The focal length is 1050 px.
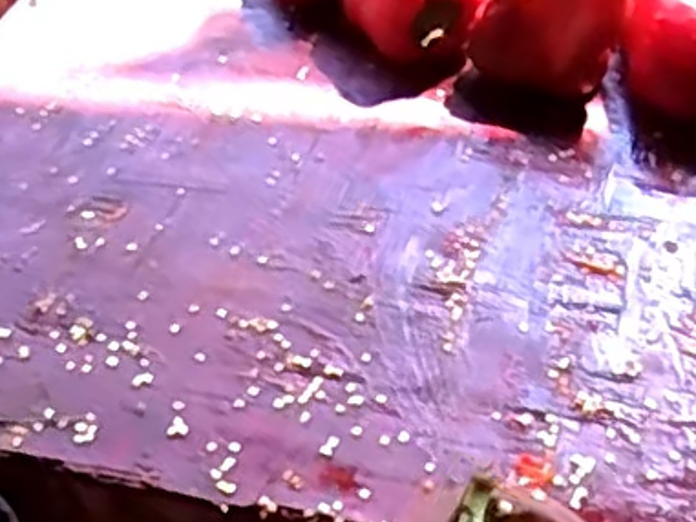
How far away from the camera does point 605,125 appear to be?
59.3cm

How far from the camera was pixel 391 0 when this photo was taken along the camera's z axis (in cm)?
60.5

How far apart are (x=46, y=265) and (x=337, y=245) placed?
14.8 centimetres

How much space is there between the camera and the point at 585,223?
541mm

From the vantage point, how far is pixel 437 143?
0.59 metres

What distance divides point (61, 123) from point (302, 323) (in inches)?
8.58

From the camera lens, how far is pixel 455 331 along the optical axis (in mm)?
498

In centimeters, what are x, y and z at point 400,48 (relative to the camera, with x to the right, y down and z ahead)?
(3.2, -12.8, 62.4)

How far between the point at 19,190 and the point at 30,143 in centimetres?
3.9

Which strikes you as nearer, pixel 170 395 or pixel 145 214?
pixel 170 395

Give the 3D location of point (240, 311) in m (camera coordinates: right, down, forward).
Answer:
(-0.052, 0.024, 0.517)

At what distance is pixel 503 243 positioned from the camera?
53.4cm

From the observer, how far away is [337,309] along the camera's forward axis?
51.1cm

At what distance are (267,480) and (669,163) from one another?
0.931 feet

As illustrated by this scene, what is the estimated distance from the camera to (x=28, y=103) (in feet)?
2.10

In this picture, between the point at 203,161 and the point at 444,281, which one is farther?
the point at 203,161

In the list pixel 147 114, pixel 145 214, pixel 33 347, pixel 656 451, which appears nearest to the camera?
pixel 656 451

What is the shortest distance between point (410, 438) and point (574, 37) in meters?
0.25

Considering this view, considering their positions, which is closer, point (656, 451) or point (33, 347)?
point (656, 451)

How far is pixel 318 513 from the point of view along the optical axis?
1.432 ft

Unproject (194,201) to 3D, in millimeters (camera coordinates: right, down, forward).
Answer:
(-82, -32, 569)

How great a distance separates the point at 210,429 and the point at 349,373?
0.219 ft

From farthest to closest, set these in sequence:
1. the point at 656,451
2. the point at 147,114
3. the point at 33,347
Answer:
the point at 147,114 > the point at 33,347 > the point at 656,451
